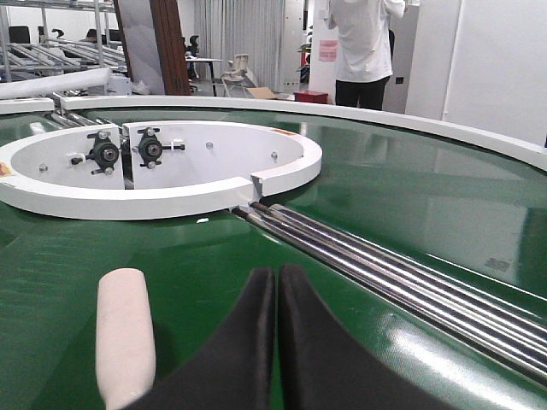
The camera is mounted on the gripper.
Input: Could you tell me how far apart the surface at <476, 314> and the surface at <254, 365> really are (centimeters)? Answer in a sentence.
Output: As the crow flies, the surface at <476, 314> to the surface at <254, 365> is 42 centimetres.
Input: Who's farther from the camera here, the surface at <476, 314> or the surface at <304, 347>? Answer in a sentence.
Output: Of the pair the surface at <476, 314> and the surface at <304, 347>, the one farther out is the surface at <476, 314>.
Input: Which of the surface at <232, 199> and the surface at <371, 393> is at the greater distance from the camera? Answer in a sentence.
Output: Checking the surface at <232, 199> against the surface at <371, 393>, the farther from the camera turns out to be the surface at <232, 199>.
